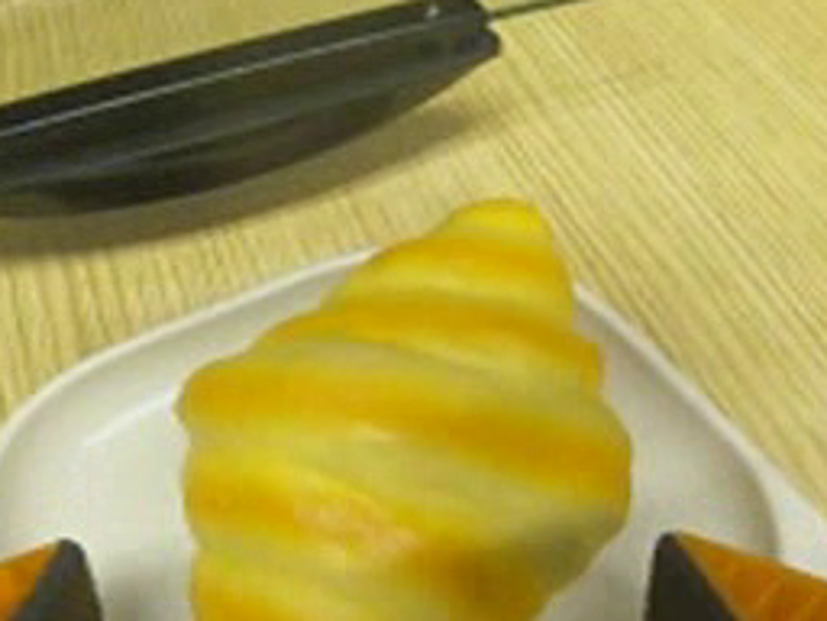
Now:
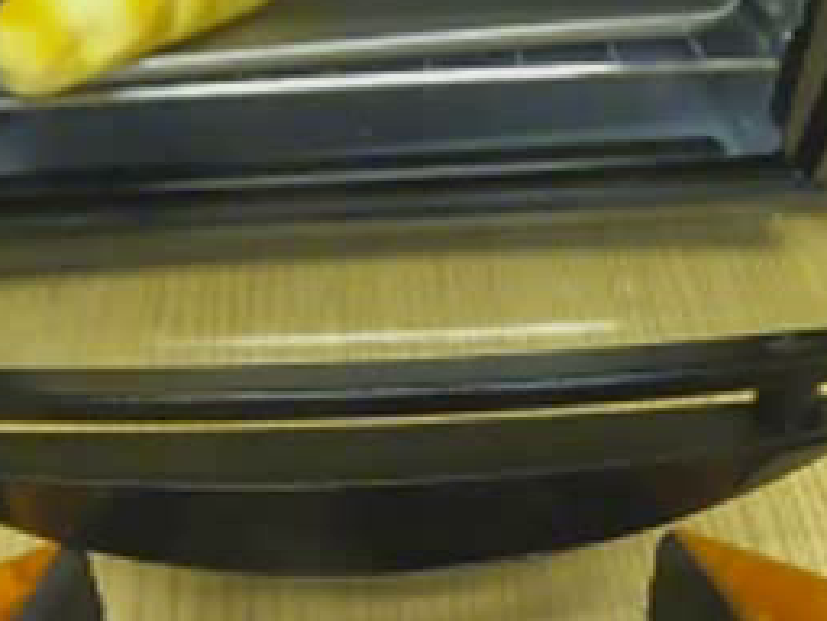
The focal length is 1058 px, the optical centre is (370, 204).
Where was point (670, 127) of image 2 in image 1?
out of view
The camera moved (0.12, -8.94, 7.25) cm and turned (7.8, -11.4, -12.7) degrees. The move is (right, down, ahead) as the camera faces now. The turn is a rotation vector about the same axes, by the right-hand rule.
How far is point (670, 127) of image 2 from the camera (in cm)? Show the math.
Match in image 1: out of view, so can't triangulate
Depth by eye ≈ 30.9 cm
